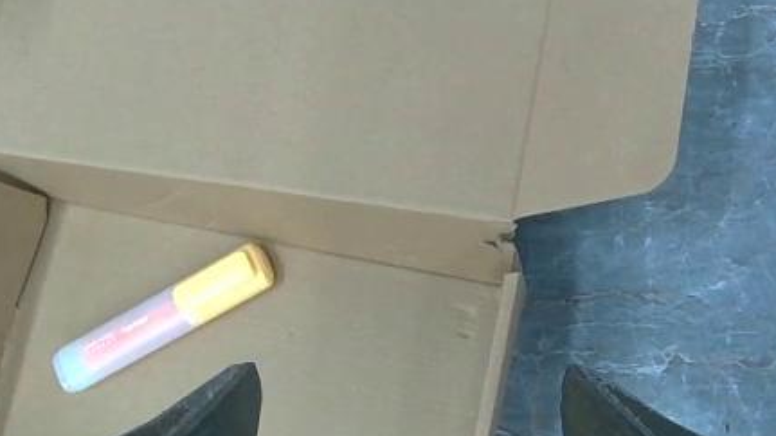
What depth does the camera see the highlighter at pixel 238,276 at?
~31.9 cm.
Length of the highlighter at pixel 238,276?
~12.0 cm.
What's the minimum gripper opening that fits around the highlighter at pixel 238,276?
~2.3 cm.
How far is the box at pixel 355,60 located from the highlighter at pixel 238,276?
~11.0 cm.
